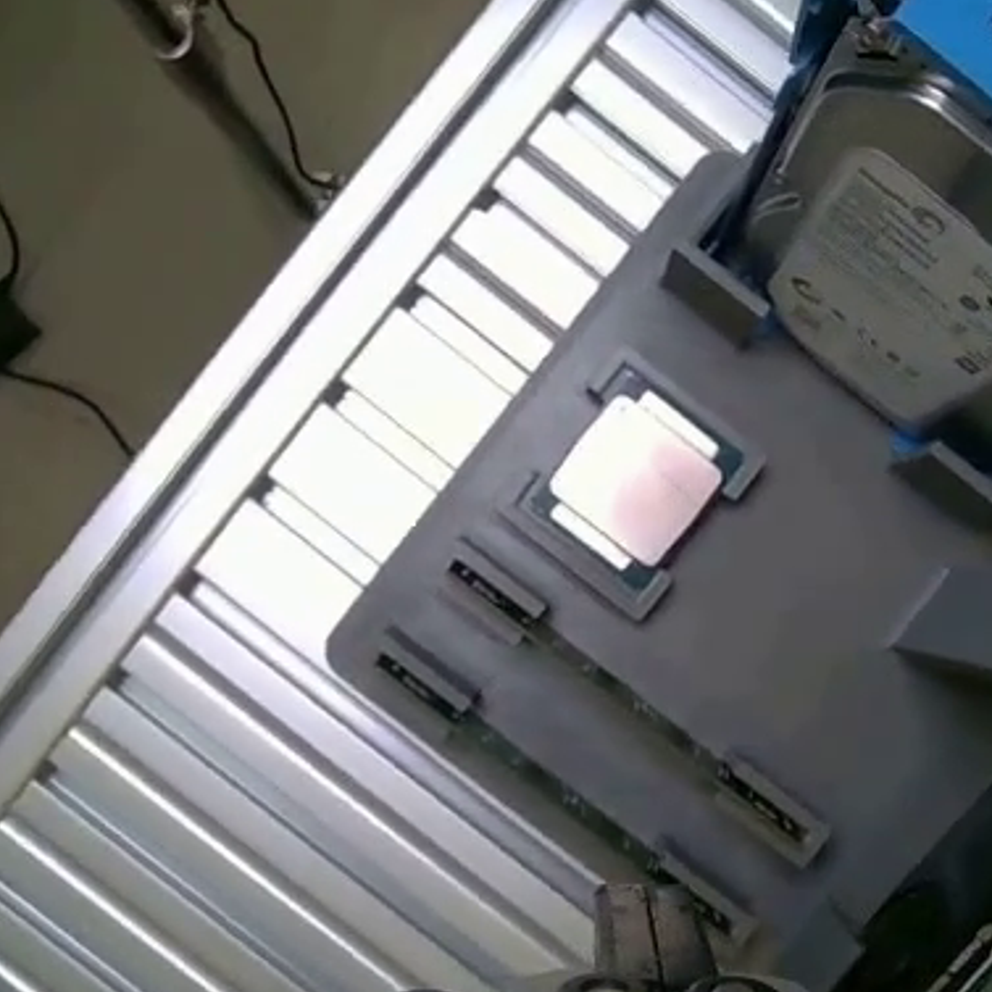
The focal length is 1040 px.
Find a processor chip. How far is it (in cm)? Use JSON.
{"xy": [635, 480], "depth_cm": 31.6}
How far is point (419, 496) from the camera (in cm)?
33.8
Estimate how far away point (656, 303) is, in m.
0.33
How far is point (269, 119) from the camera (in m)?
1.17
